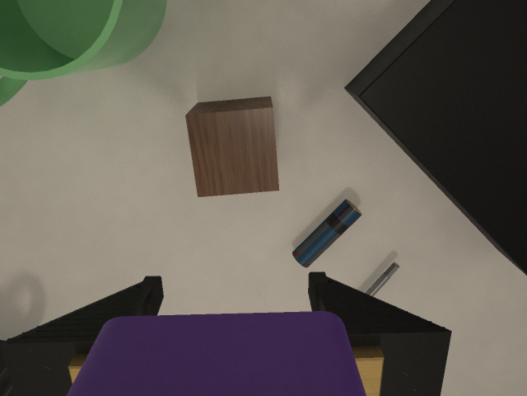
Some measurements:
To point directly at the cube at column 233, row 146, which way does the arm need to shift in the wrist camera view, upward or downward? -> up
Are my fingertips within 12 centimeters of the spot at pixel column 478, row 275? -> no
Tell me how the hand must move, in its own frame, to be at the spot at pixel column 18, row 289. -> left: 15.6 centimeters / down: 6.6 centimeters / forward: 9.9 centimeters
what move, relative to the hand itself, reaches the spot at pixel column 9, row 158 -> left: 14.2 centimeters / up: 2.8 centimeters / forward: 9.9 centimeters
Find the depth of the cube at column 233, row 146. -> 20.9 centimeters
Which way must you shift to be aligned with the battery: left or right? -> right
